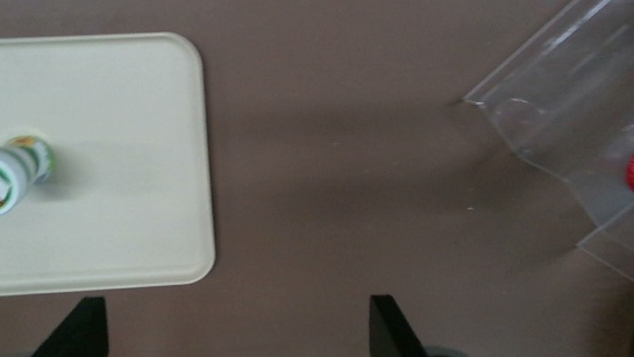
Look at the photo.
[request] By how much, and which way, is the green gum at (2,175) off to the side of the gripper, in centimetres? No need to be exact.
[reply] My estimate is 21 centimetres to the left.
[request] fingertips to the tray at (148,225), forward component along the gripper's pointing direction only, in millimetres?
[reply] 319 millimetres from the fingertips.
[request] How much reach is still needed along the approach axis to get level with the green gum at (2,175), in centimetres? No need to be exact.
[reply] 22 centimetres along the approach axis.
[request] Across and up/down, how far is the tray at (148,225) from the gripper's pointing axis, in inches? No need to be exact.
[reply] It's 5 inches to the left and 3 inches down in the gripper's frame.
